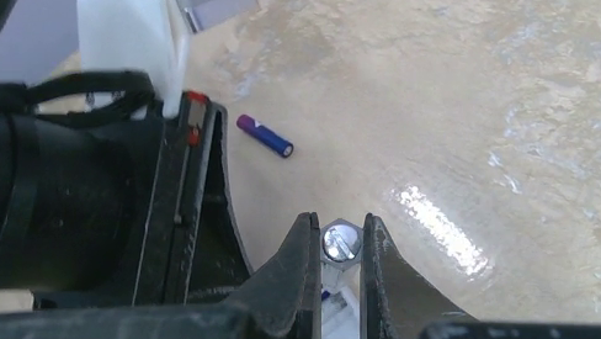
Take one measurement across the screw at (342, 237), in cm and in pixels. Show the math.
Real size: about 1.0 cm
Endpoints: (342, 224), (342, 261)
Size in pixels = 261 - 224 = 37 px
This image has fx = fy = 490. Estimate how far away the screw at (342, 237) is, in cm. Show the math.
Depth = focal length * real size / size in pixels = 490 * 1.0 / 37 = 13.2 cm
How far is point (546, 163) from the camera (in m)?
0.25
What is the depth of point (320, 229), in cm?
13.4
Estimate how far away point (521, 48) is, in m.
0.28
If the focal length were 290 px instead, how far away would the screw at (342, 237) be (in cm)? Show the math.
Depth = focal length * real size / size in pixels = 290 * 1.0 / 37 = 7.8 cm
